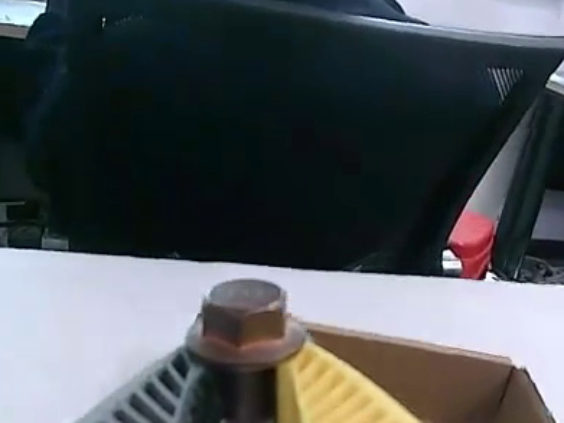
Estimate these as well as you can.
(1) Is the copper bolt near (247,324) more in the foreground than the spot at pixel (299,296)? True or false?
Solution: True
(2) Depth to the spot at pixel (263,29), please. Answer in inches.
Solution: 19.7 in
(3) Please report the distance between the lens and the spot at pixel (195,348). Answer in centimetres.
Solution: 11.5 cm
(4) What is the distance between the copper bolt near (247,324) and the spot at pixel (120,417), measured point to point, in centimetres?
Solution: 2.5 cm
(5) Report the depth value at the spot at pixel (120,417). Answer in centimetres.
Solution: 9.8 cm
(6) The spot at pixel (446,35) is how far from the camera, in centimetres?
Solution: 53.4 cm
